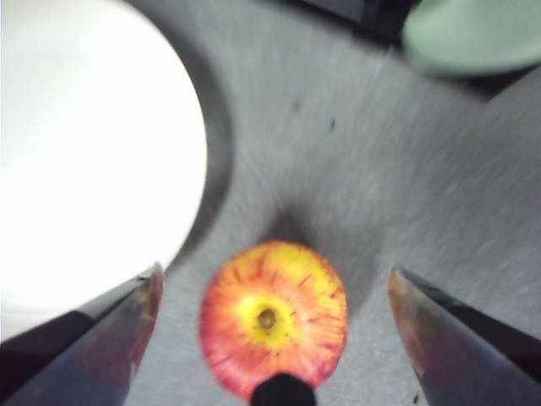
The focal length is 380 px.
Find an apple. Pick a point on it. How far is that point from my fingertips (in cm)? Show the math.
Where the fingertips would meet: at (276, 275), depth ≈ 13.4 cm
Apple: at (273, 317), depth ≈ 15.7 cm
Forward = object depth − fingertip depth = 15.7 − 13.4 = 2.3 cm
Right of the fingertips ≈ -0.1 cm
Down from the fingertips ≈ 2.2 cm
Total distance = √(forward² + right² + down²) = √(2.3² + (-0.1)² + 2.2²) = 3.2 cm
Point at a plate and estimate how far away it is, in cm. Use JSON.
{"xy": [104, 143], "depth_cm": 22.6}
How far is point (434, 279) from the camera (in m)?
0.220
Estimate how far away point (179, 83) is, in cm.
20.8
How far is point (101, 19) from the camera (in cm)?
21.5
